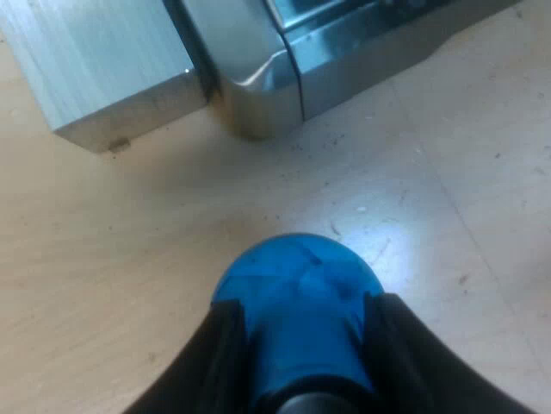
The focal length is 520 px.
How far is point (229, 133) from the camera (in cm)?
22.3
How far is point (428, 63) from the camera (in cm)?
22.9
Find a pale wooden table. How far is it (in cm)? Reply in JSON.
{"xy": [129, 259], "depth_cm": 22.0}
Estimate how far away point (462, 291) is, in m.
0.229
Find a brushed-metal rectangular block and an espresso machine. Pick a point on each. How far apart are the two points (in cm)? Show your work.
Brushed-metal rectangular block: pixel (103, 78), depth ~ 16.9 cm
Espresso machine: pixel (258, 78), depth ~ 17.2 cm
Offset across the image ~ 5.0 cm
Depth offset = 17.2 - 16.9 = 0.3 cm
Distance = sqrt(offset across the image**2 + depth offset**2) = sqrt(5.0**2 + 0.3**2) = 5.0 cm
